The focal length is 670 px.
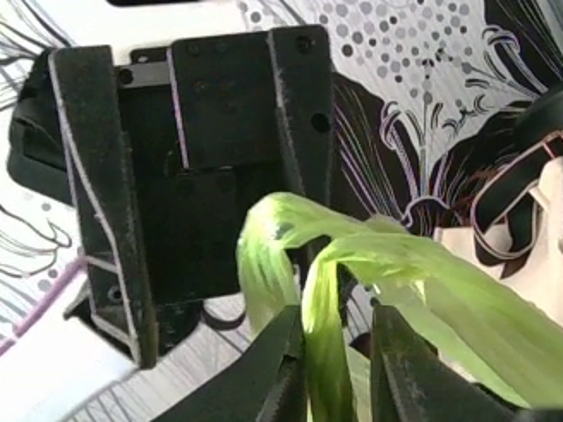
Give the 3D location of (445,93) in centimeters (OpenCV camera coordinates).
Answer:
(21.5, -15.4, 86.4)

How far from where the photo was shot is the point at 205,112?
0.234m

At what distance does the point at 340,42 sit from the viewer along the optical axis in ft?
2.665

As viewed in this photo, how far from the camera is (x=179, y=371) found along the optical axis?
86.5cm

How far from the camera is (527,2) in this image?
0.861 meters

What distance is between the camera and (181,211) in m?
0.237

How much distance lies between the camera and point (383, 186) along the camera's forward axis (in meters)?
0.873

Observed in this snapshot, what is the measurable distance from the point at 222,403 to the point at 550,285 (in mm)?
636

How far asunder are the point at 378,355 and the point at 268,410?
0.029 m

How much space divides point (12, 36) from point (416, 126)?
48.2cm

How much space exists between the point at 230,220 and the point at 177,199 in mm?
20

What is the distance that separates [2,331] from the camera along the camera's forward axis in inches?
31.31

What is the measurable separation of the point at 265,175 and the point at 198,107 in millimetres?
33

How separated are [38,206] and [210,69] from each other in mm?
593

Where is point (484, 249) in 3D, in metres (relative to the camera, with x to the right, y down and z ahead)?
(0.246, 0.047, 0.788)

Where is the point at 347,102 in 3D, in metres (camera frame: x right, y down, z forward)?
(0.083, -0.135, 0.833)

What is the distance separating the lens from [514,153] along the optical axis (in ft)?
2.800

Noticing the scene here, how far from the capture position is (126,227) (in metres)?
0.210
